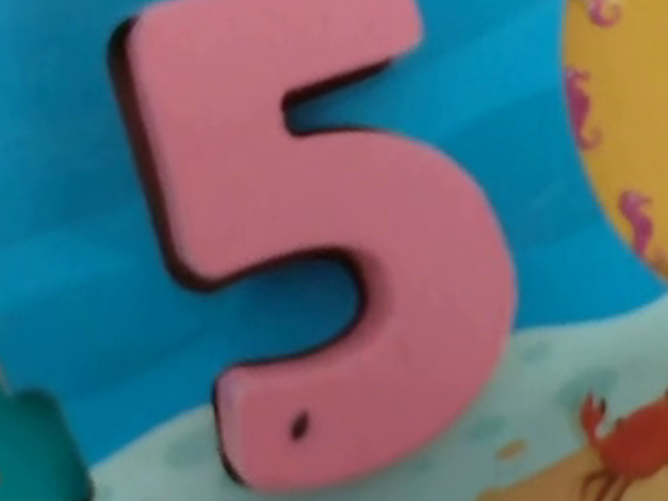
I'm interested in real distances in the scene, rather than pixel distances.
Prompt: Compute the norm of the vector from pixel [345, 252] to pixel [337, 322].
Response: 0.8 cm.

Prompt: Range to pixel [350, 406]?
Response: 10.8 cm.

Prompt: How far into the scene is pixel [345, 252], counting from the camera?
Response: 10.8 cm.

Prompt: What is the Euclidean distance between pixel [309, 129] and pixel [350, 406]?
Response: 2.4 cm.

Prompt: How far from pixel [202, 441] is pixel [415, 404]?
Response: 1.9 cm.

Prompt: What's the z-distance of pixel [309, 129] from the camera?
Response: 11.3 cm.

